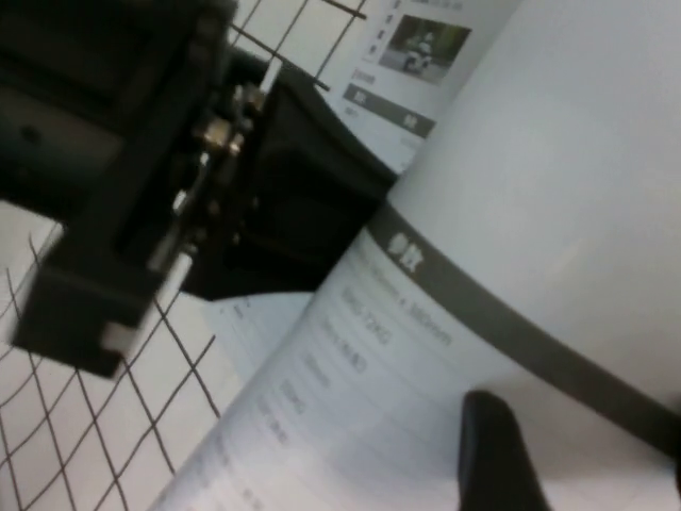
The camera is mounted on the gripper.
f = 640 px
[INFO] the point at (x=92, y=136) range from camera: 13.7 centimeters
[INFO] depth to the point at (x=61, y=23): 13.5 centimeters
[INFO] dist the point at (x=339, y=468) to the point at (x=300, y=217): 7.0 centimeters
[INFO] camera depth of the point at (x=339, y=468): 12.4 centimeters
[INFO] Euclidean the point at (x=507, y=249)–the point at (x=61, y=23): 10.2 centimeters
